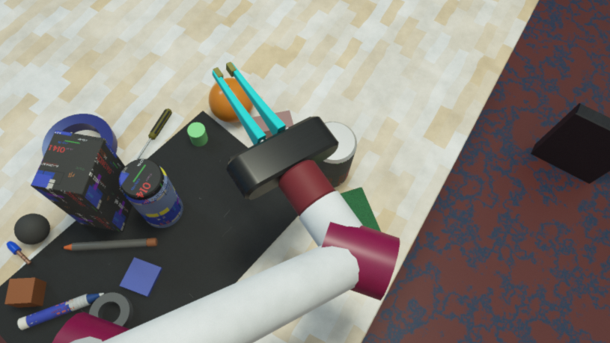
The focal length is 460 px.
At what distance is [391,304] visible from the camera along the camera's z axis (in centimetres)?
158.1

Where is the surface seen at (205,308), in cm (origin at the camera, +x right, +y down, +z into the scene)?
(-8.1, 11.1, 37.6)

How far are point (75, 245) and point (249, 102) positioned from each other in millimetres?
362

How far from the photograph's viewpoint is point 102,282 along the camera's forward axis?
716 millimetres

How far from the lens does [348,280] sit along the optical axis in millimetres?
457

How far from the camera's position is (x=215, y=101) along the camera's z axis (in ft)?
2.591

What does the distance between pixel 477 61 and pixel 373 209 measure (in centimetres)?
39.5

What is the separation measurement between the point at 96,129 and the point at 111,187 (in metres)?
0.184

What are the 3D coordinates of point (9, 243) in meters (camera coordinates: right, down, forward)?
(-0.460, 0.112, 0.723)

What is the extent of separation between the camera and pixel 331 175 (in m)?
0.743

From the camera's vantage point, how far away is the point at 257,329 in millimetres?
391

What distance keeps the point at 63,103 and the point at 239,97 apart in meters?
0.332

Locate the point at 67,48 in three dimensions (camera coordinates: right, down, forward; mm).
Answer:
(-458, -238, 896)

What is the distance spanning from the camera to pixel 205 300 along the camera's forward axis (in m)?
0.385

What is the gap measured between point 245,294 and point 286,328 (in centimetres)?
33.6

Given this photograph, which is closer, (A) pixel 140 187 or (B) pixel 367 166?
(A) pixel 140 187

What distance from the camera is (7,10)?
3.043 ft

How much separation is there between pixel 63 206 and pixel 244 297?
40.6cm

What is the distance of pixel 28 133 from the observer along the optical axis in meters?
0.818
